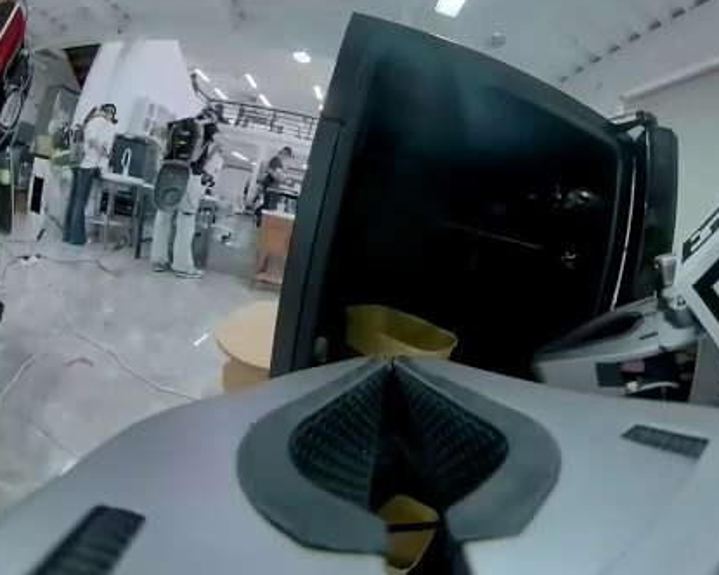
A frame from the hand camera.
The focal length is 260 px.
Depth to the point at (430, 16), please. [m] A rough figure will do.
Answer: The z-distance from the camera to the point at (430, 16) is 1.5 m.
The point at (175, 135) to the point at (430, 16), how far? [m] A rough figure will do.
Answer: The Euclidean distance from the point at (175, 135) to the point at (430, 16) measures 2.8 m.
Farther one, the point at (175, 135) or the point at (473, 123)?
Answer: Comparing the point at (175, 135) with the point at (473, 123), the object at greater depth is the point at (175, 135).
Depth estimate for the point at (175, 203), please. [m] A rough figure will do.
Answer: Along the camera's viewing axis, the point at (175, 203) is 2.2 m out.
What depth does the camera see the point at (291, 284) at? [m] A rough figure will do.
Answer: The point at (291, 284) appears at a camera distance of 0.2 m.
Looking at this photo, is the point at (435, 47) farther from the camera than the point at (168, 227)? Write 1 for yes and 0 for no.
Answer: 0
